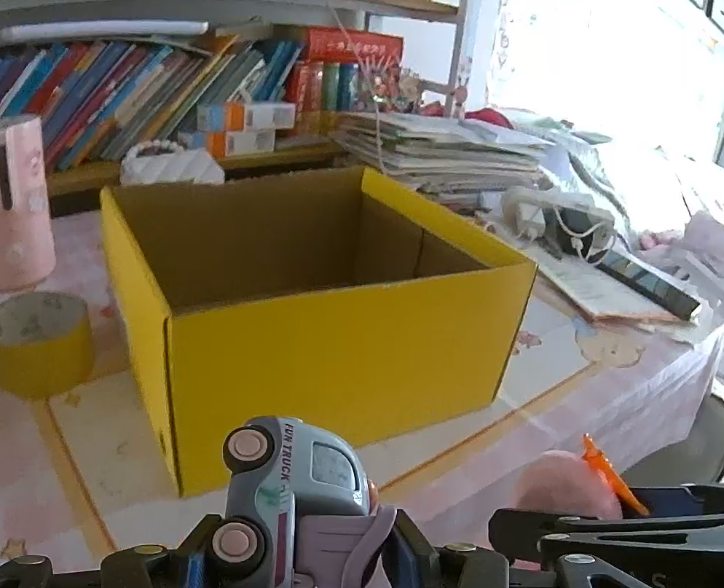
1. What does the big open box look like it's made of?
Cardboard
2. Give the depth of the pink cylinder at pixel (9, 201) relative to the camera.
0.418 meters
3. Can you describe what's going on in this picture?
A robot gripper is holding a small toy vehicle in front of an open box on a table with a patterned cloth. Around the box are a roll of tape, a pink cylindrical object and piles of papers, with a row of books behind. Bright light comes in from the right.
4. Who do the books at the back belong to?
Can't tell from the photo.
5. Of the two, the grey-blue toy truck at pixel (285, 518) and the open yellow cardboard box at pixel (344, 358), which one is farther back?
the open yellow cardboard box
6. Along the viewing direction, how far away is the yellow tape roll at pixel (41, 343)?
0.321 meters
